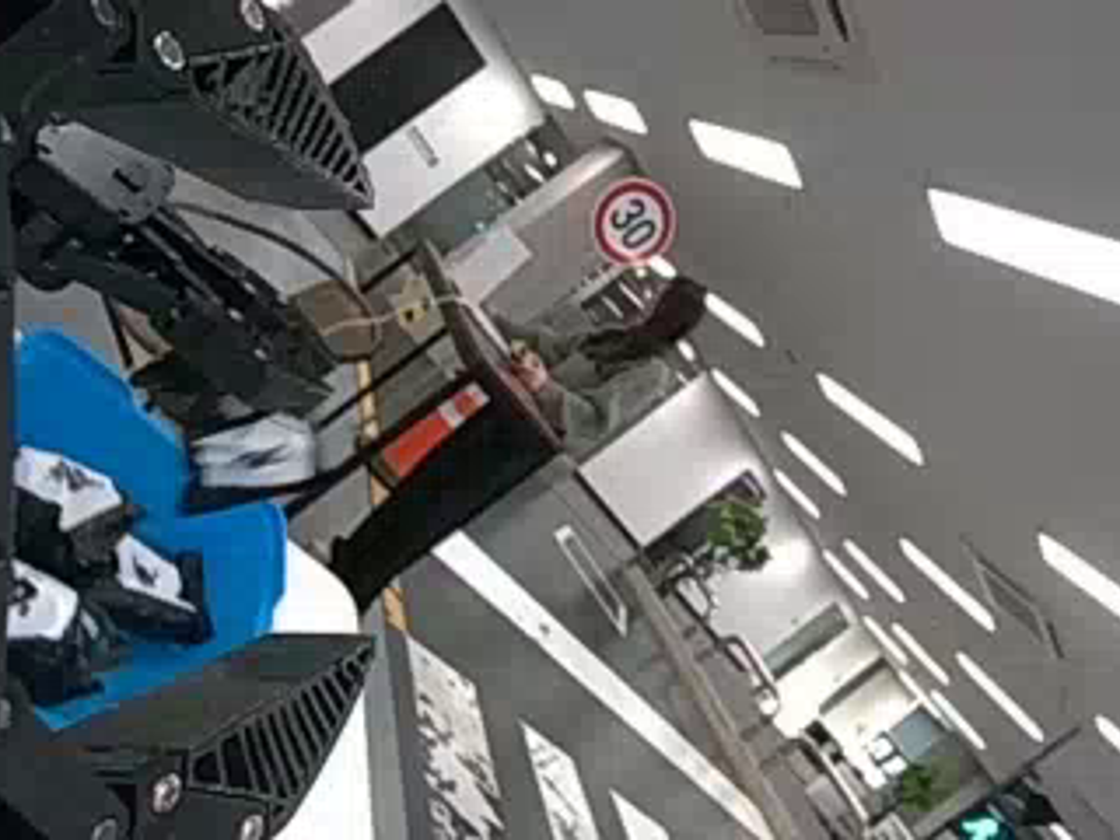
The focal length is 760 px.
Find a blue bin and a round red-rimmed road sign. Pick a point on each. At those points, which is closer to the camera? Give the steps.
Blue bin: at (82, 421), depth ≈ 55.6 cm
Round red-rimmed road sign: at (635, 222), depth ≈ 407.5 cm
Compare the depths: 55.6 < 407.5
Closer to the camera: blue bin
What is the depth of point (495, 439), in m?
2.222
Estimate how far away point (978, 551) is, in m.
5.143
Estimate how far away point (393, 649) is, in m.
2.681
